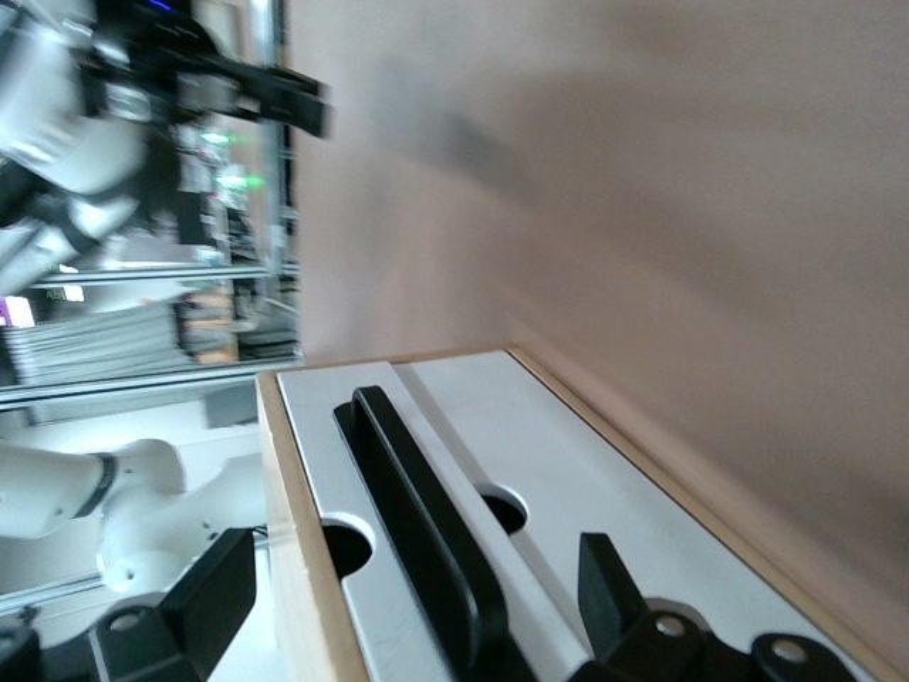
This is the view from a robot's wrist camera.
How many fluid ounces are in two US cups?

16 fluid ounces

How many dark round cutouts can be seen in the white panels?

There are two round cutouts.

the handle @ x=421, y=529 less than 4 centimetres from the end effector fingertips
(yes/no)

no

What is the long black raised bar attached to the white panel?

It is a handle.

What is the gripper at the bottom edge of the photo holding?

Nothing, its jaws are open.

